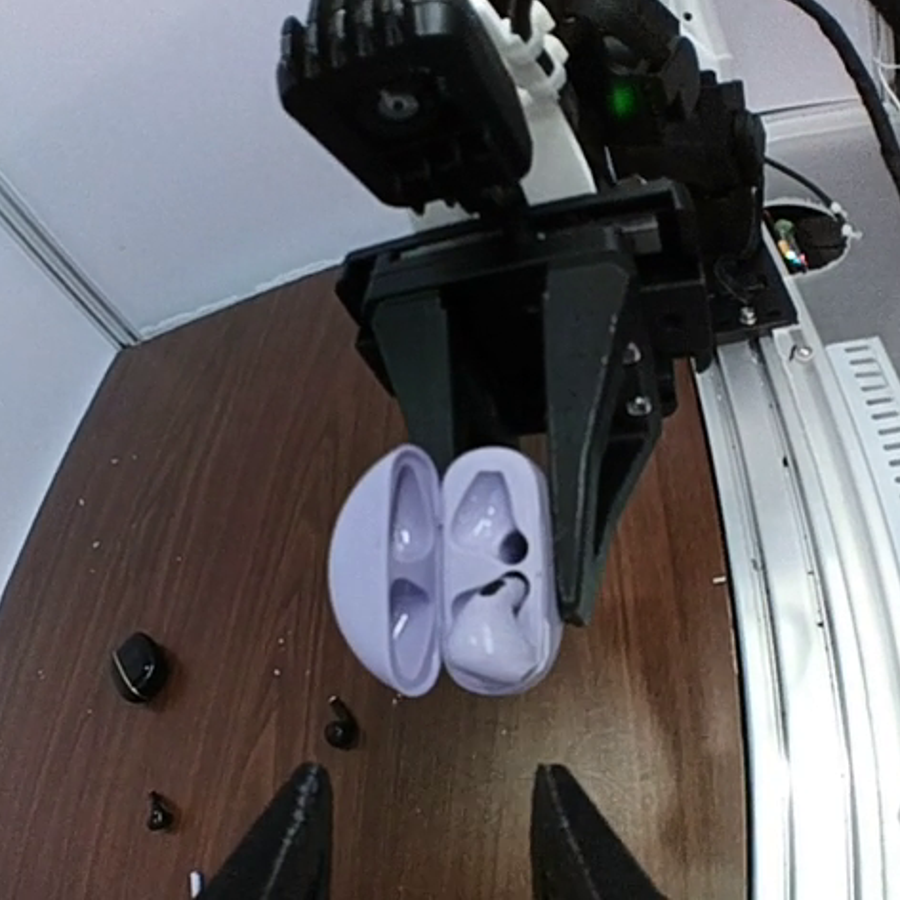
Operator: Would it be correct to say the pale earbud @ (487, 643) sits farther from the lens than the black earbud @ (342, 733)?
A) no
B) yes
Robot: A
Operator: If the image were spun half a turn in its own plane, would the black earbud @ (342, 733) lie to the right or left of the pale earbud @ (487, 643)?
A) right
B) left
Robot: A
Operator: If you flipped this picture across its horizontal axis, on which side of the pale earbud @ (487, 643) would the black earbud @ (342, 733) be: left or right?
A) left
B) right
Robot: A
